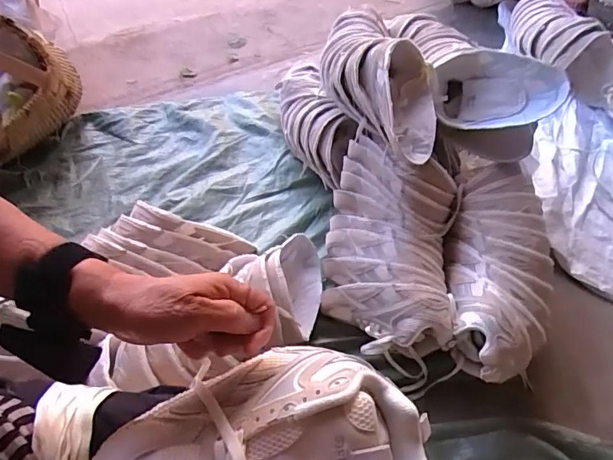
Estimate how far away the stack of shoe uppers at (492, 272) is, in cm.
81.3
